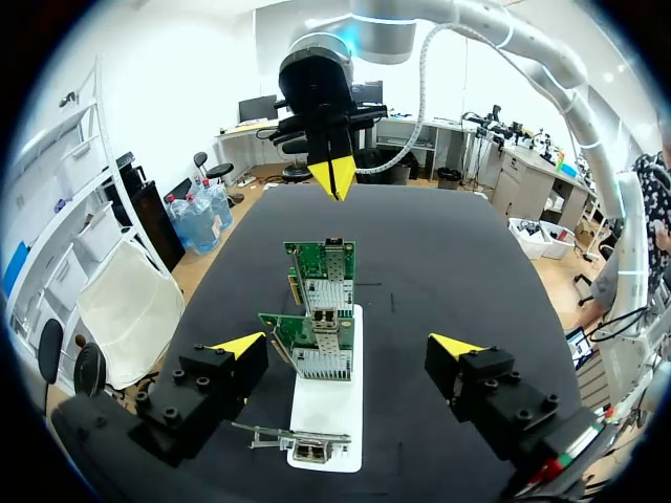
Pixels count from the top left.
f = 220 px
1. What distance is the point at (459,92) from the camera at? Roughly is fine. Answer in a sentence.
I'd estimate 188 cm.
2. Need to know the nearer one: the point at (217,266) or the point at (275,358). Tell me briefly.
The point at (275,358), it seems.
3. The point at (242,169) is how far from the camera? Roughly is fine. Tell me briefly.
About 279 cm from the camera.
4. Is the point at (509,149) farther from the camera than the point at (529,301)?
Yes
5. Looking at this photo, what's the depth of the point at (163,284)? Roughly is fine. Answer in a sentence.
That's 68 cm.
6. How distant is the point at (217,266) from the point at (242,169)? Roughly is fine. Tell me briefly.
Somewhere around 300 cm.
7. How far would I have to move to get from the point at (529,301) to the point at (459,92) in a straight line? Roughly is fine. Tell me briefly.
Looks like 283 cm.
